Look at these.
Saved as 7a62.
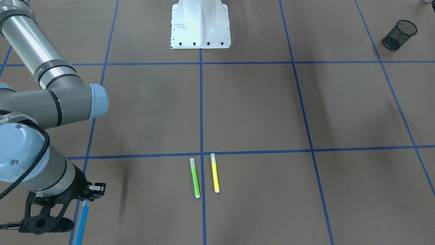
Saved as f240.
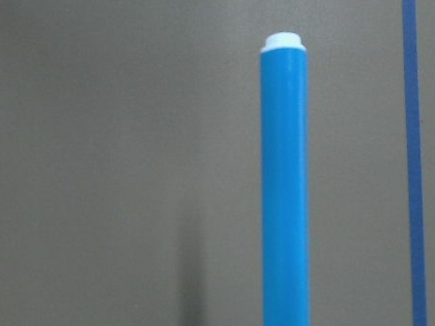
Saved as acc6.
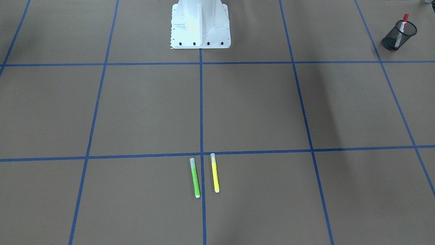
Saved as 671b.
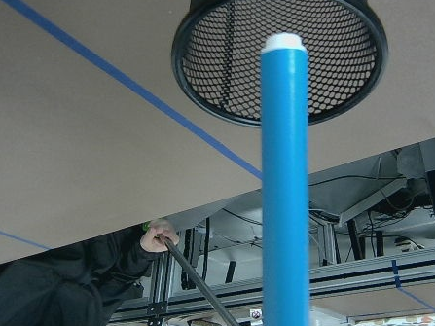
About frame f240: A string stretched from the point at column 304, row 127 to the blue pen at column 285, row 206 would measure 0.023 m.
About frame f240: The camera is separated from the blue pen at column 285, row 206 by 0.124 m.
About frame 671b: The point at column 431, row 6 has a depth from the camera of 0.273 m.
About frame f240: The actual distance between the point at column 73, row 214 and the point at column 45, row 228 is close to 0.020 m.
